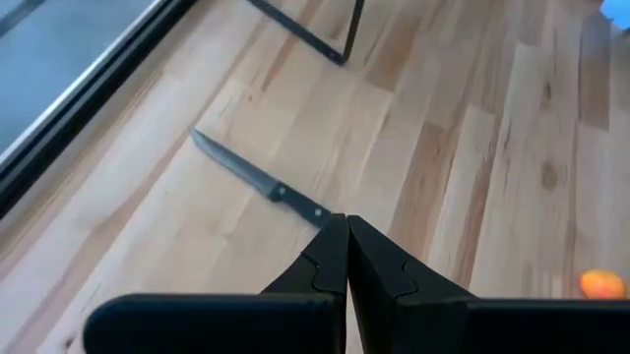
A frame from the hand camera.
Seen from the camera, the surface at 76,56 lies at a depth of 0.355 m.
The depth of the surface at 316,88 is 0.372 m.
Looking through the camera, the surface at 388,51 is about 0.409 m away.
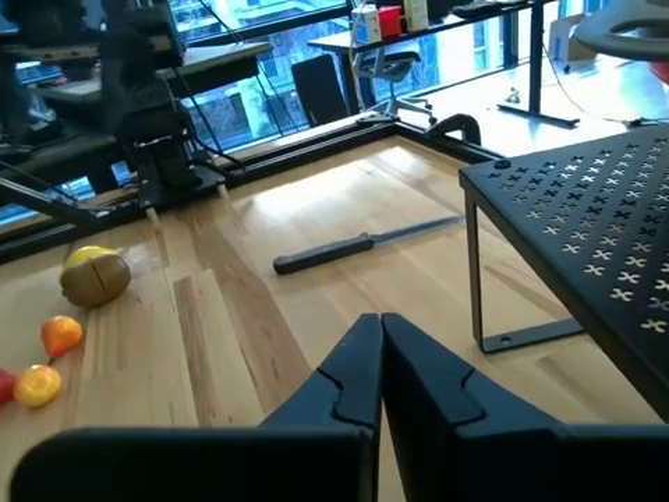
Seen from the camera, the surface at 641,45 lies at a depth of 0.127 m.
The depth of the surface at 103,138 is 0.920 m.
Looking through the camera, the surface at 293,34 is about 3.504 m away.
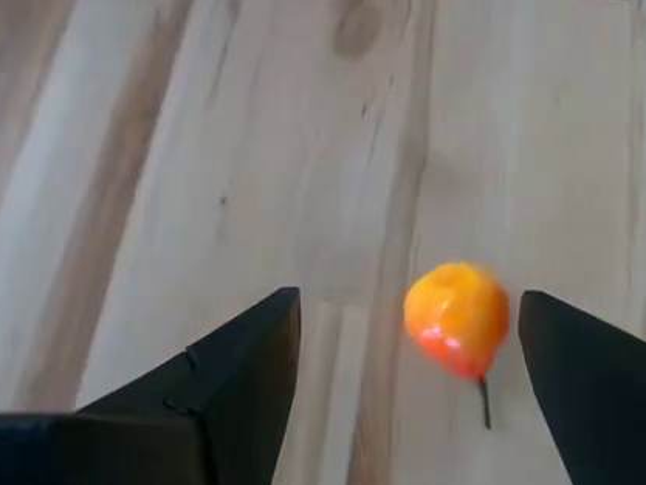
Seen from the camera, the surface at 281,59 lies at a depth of 0.193 m.
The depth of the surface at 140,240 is 0.176 m.
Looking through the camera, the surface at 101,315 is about 0.169 m away.
